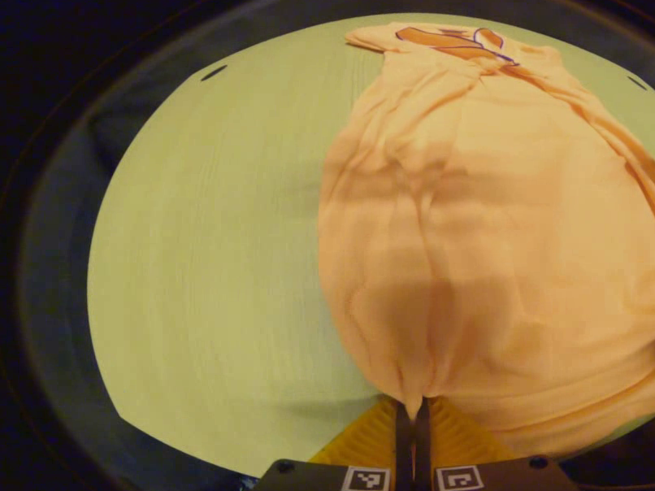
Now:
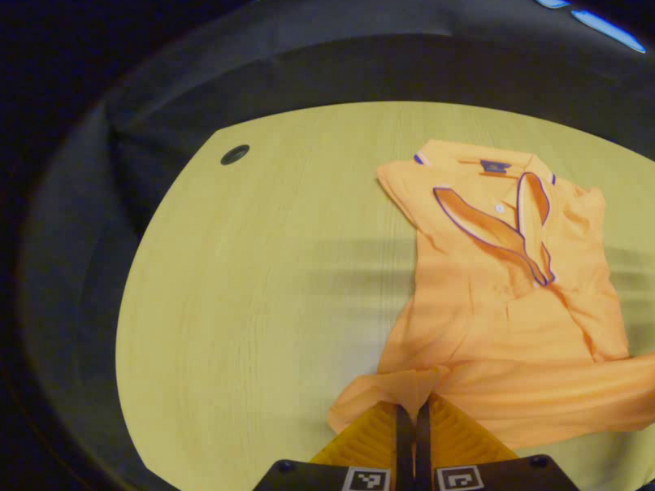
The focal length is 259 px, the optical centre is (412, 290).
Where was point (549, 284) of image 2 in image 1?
[529, 74]
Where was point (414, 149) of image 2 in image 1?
[382, 25]
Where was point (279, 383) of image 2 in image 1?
[241, 171]
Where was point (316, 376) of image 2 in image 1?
[284, 148]
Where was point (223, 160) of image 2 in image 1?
[200, 79]
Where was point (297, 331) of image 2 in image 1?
[269, 124]
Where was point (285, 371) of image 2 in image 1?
[250, 158]
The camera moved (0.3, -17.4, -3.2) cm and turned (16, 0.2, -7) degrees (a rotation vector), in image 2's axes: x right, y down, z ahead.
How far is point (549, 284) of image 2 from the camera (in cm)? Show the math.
Same point in image 1: (529, 74)
Lens distortion: too large to triangulate
Depth by eye ~ 24.3 cm
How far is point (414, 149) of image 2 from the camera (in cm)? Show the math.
Same point in image 1: (382, 25)
Lens distortion: too large to triangulate
Depth by eye ~ 34.8 cm
